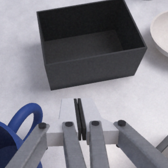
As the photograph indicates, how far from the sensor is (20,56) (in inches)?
11.87

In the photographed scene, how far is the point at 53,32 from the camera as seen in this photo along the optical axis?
30.0cm

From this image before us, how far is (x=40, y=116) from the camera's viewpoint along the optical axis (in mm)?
208

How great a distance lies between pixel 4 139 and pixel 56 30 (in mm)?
173

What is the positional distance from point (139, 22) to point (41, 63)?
0.177 metres

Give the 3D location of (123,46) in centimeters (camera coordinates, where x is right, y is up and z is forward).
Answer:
(5.8, 5.6, 30.7)

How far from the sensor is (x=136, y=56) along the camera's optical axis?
0.811 ft

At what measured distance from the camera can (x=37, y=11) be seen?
0.262 m

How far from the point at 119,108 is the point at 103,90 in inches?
1.28

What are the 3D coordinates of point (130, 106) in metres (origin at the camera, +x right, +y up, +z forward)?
(0.061, -0.029, 0.268)

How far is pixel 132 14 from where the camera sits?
349mm

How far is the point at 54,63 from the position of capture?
22.3 centimetres

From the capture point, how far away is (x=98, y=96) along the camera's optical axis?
0.898 feet
